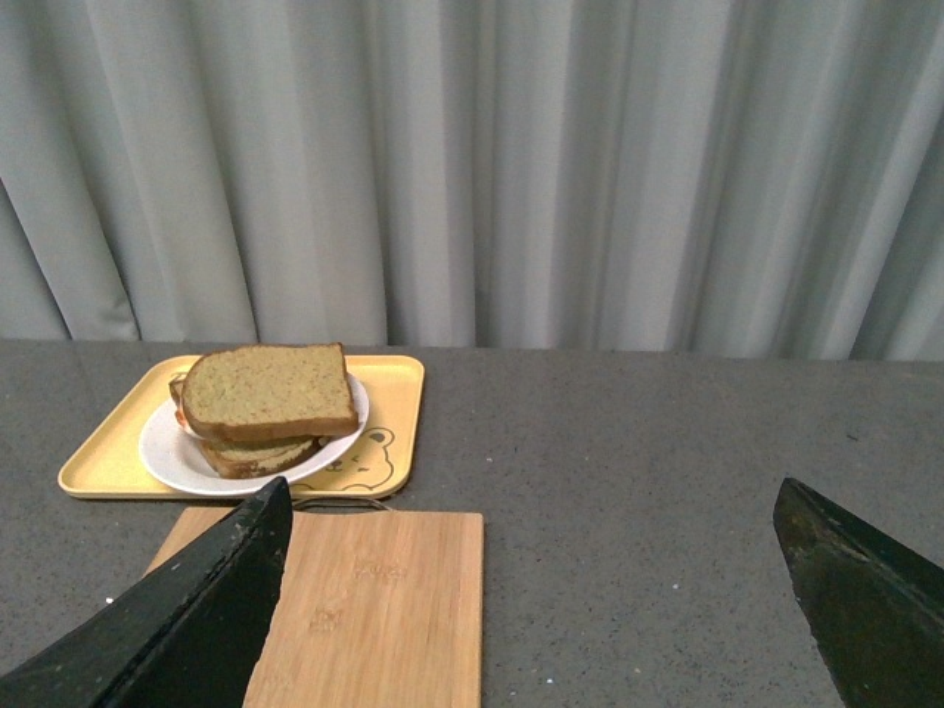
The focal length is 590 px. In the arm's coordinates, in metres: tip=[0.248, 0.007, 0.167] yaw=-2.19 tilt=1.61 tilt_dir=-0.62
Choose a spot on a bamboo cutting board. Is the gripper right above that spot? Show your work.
Bamboo cutting board: at (369, 605)
Spot straight below the gripper: below the picture
Offset right in the picture: about -0.086 m
Offset up in the picture: about 0.193 m
Picture right, in the arm's axes = (cos(yaw), sin(yaw)) = (cos(-2.19), sin(-2.19)) = (-0.580, -0.814)
Picture up, in the arm's axes = (-sin(yaw), cos(yaw)) = (0.814, -0.580)
Move = offset right * picture right + offset up * picture up = -0.086 * (-0.580, -0.814) + 0.193 * (0.814, -0.580) = (0.207, -0.042) m
Target = tip + move = (0.248, 0.007) + (0.207, -0.042) = (0.455, -0.035) m
Distance to move = sqrt(0.207^2 + (-0.042)^2) = 0.211 m
Lined up (within 0.02 m)? 0.211 >= 0.02, so no
